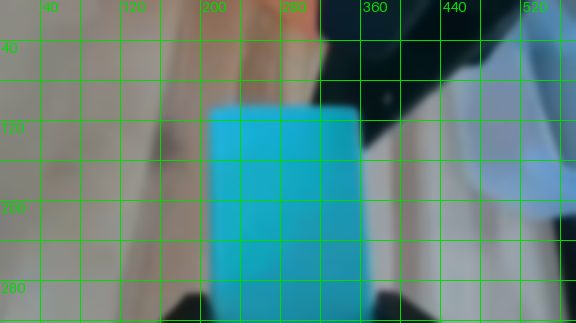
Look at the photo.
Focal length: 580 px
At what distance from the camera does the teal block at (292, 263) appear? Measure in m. About 0.100 m
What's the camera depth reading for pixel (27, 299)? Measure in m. About 0.201 m
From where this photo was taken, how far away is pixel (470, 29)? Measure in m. About 0.154 m
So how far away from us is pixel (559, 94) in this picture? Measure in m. About 0.570 m
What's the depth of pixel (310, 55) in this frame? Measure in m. About 0.388 m
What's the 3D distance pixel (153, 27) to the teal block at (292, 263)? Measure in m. About 0.230 m
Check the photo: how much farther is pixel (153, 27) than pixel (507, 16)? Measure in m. About 0.142 m
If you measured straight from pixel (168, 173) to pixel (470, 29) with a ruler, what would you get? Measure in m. About 0.159 m
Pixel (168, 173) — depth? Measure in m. About 0.271 m
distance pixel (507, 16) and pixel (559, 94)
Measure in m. About 0.452 m
